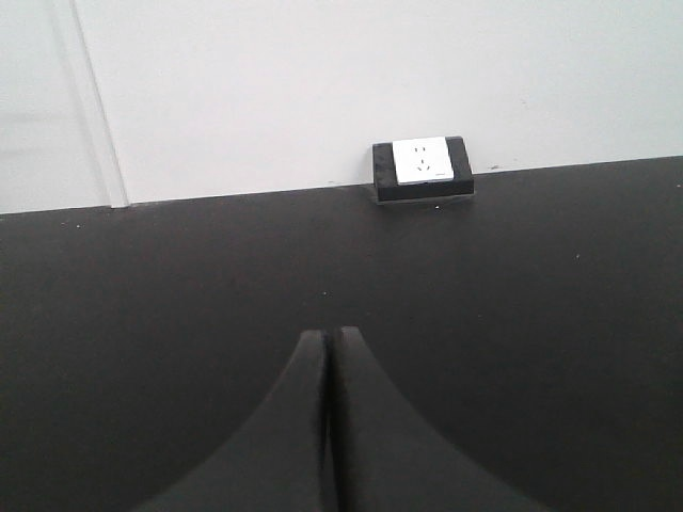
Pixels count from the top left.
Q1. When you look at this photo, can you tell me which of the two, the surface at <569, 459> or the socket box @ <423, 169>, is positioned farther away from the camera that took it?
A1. Looks like the socket box @ <423, 169>.

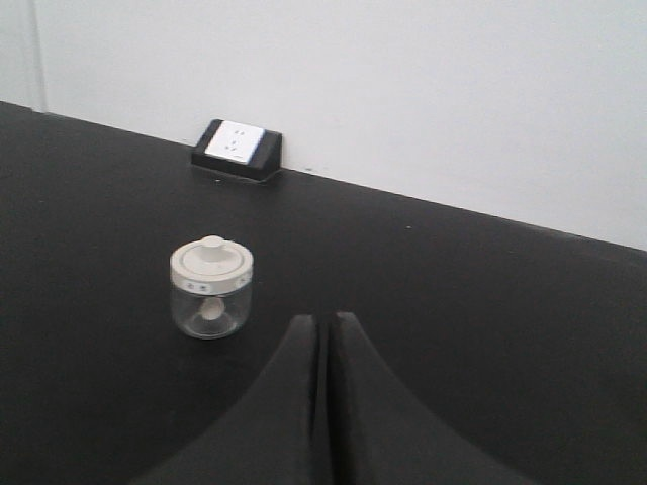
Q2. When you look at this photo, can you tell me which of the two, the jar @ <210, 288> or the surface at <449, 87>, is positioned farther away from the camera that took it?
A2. Looks like the surface at <449, 87>.

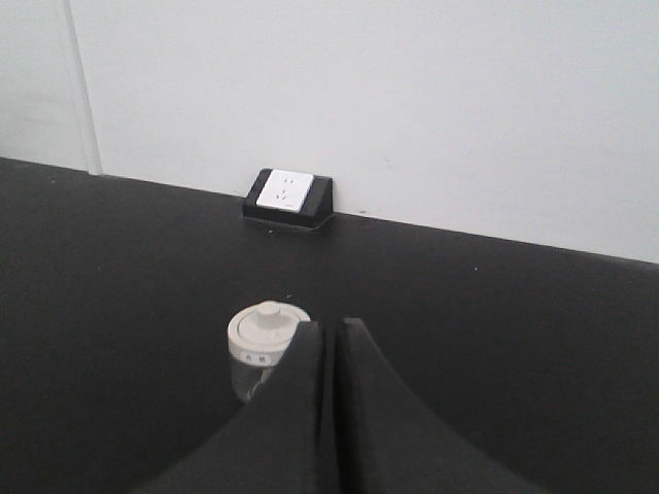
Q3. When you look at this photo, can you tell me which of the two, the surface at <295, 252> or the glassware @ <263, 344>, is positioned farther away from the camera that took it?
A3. Looks like the surface at <295, 252>.

